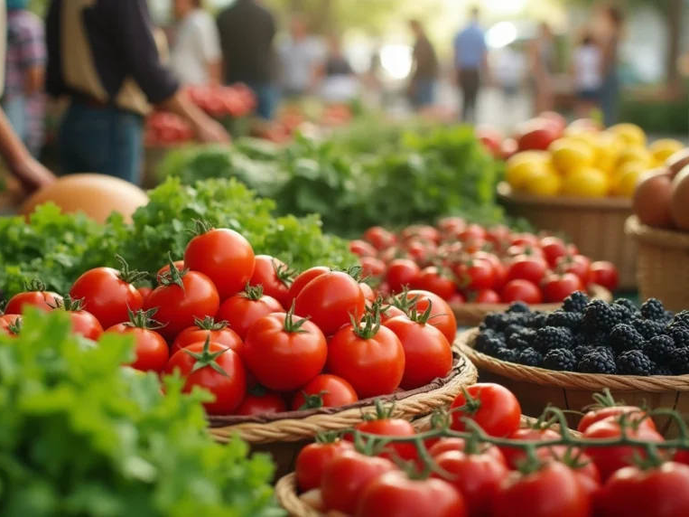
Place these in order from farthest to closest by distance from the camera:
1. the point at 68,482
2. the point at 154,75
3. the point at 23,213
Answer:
the point at 154,75 → the point at 23,213 → the point at 68,482

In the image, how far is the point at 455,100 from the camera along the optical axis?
31283 millimetres

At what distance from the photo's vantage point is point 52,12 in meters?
4.90

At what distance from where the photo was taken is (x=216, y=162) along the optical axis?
5222mm

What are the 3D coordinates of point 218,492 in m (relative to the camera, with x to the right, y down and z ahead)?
(-0.20, 0.36, 1.37)

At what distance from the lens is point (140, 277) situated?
2249mm

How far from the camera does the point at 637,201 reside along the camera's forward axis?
387 centimetres

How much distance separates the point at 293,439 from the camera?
6.03 feet

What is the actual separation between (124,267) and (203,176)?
122 inches

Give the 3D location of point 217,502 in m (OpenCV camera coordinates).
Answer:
(-0.19, 0.36, 1.31)

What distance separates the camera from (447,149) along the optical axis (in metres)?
5.21

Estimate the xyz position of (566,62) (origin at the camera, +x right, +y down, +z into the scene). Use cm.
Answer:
(765, -674, 3077)

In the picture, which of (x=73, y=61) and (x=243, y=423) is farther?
(x=73, y=61)

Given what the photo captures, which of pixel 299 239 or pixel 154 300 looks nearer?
pixel 154 300

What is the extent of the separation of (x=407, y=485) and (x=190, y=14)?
28.0 feet

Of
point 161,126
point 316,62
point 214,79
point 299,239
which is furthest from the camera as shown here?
point 316,62

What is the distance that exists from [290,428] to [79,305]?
60cm

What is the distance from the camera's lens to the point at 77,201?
13.0 ft

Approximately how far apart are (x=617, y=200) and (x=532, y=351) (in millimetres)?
2607

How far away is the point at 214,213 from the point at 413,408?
3.36 feet

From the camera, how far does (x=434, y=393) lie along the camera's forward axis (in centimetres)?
202

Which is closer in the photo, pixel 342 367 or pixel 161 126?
pixel 342 367

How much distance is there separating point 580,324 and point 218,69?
25.3ft
